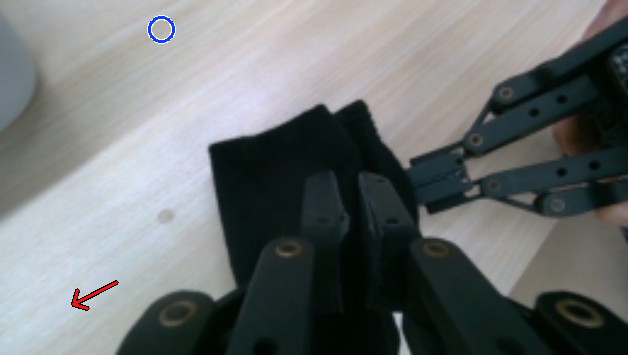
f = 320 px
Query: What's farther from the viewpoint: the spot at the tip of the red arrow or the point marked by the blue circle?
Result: The point marked by the blue circle.
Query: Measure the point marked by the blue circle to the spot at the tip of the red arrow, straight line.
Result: 12.5 cm.
